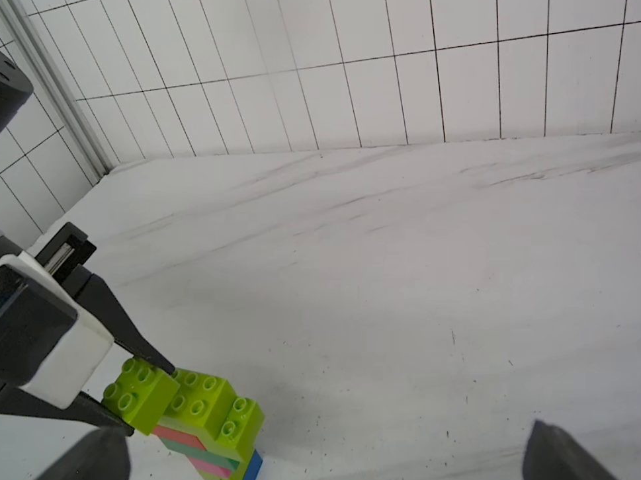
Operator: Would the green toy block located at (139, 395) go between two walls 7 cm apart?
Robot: yes
